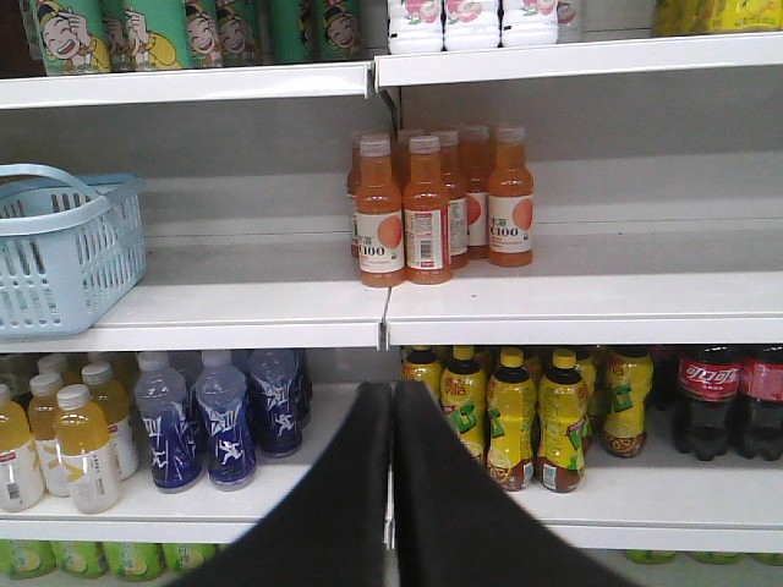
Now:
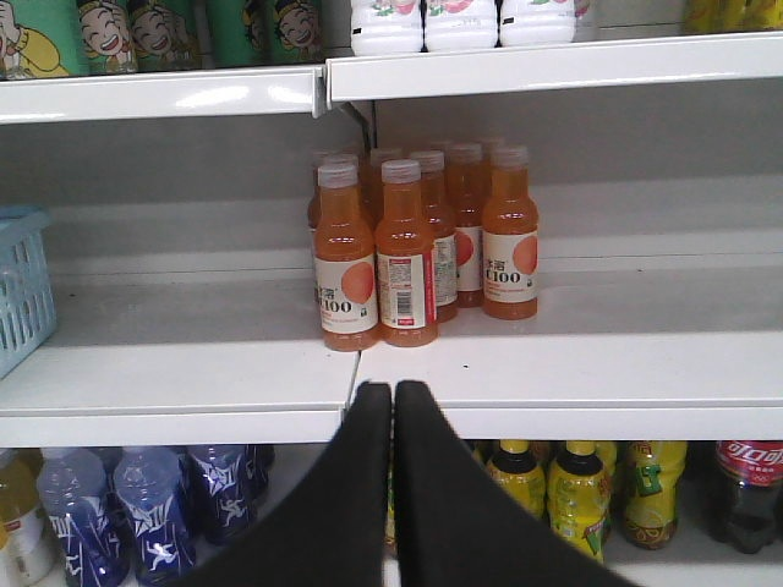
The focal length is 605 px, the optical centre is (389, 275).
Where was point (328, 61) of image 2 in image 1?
[376, 58]
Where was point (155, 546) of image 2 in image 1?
[226, 444]
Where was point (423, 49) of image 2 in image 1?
[443, 49]
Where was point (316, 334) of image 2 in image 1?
[354, 277]
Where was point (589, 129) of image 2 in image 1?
[577, 115]
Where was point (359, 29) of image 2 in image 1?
[395, 34]
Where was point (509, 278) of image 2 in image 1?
[509, 232]
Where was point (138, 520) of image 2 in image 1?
[214, 421]
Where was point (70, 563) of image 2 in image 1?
[158, 457]
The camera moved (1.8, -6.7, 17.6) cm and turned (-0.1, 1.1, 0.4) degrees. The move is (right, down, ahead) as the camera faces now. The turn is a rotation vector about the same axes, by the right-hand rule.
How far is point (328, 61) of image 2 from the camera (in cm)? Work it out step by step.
In image 1: (376, 58)
Lens distortion: small
Without the rotation = (376, 58) rotated by (0.1, -1.1, -0.4) degrees = (363, 57)
Parallax in x = 363 - 328 = 35 px
Pixels from centre = 363 - 389 = -26 px
Depth = (focal length · move right - pixels from centre · move ahead) / parallax = (605 · 1.8 - (-26) · 17.6) / 35 = (1089 - (-457.6)) / 35 = 1546.6 / 35 = 44.2 cm
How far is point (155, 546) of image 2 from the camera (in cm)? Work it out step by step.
In image 1: (226, 444)
Lens distortion: small
Without the rotation = (226, 444) rotated by (0.1, -1.1, -0.4) degrees = (215, 445)
Parallax in y = 445 - 546 = -101 px
Pixels from centre = 445 - 275 = 170 px
Depth = (focal length · move down - pixels from centre · move ahead) / parallax = (605 · (-6.7) - 170 · 17.6) / (-101) = (-4053.5 - 2992) / (-101) = -7045.5 / (-101) = 69.8 cm
